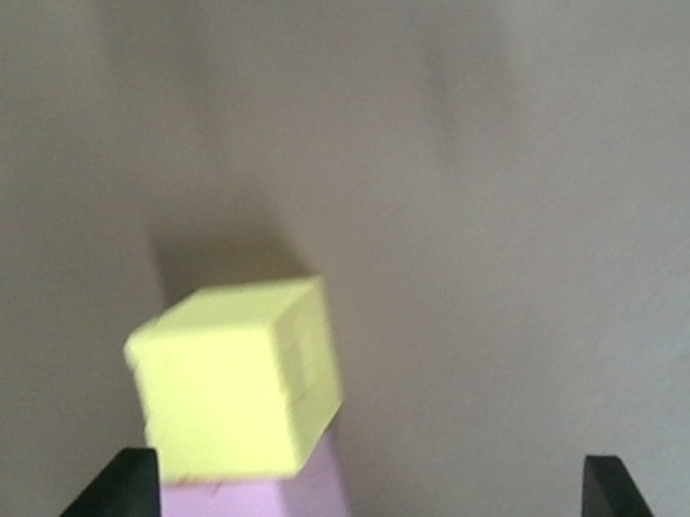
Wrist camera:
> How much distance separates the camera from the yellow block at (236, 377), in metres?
0.269
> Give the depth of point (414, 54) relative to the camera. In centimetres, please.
28.4
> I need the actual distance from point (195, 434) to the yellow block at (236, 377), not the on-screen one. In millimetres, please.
30
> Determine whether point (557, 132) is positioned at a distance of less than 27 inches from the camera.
Yes.
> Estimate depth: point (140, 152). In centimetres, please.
32.5
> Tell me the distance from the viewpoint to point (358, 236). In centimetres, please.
30.9
